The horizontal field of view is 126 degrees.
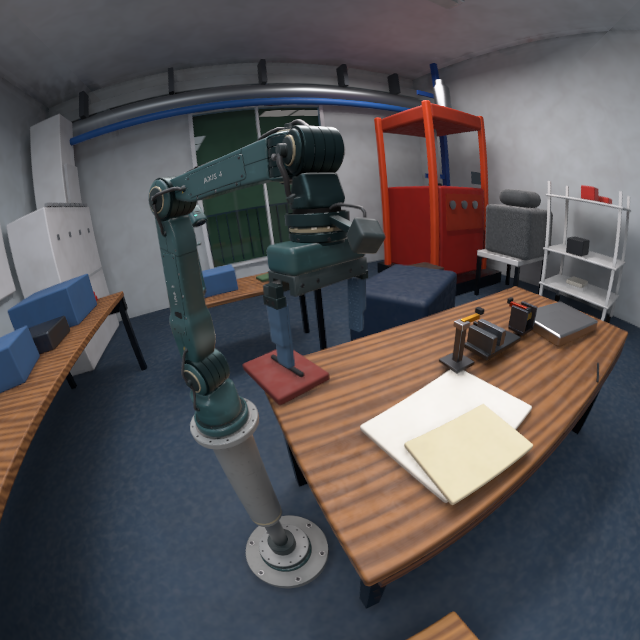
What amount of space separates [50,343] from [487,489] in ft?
7.22

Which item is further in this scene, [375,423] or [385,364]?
[385,364]

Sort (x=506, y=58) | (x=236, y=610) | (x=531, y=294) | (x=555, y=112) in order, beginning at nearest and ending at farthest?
(x=236, y=610) < (x=531, y=294) < (x=555, y=112) < (x=506, y=58)

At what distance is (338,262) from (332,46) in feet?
16.68

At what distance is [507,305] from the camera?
146.4cm

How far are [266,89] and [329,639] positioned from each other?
17.974 feet

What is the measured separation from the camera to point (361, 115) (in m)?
4.47

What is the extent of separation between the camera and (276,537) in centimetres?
90.2

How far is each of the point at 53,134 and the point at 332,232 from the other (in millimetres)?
4446

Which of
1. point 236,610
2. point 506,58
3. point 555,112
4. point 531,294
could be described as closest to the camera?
point 236,610

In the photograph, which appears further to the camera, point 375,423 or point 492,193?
point 492,193

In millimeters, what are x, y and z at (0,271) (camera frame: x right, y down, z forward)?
(-3278, -498, 1652)

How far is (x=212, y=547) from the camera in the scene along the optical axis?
1049 millimetres

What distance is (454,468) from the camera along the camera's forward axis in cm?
58.5

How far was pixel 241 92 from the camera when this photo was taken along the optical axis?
3248mm

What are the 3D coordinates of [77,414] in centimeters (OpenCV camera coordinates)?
(-226.7, 88.3, 195.9)

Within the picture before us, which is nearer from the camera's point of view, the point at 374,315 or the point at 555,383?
the point at 555,383

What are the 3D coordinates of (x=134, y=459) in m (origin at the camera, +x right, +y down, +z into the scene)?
(-1.273, 0.958, 1.559)

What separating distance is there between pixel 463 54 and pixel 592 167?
9.298ft

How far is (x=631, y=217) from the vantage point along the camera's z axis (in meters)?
1.95

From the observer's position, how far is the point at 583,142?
7.220 ft

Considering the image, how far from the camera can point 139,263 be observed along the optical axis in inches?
156.38

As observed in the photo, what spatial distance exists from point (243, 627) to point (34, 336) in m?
1.93
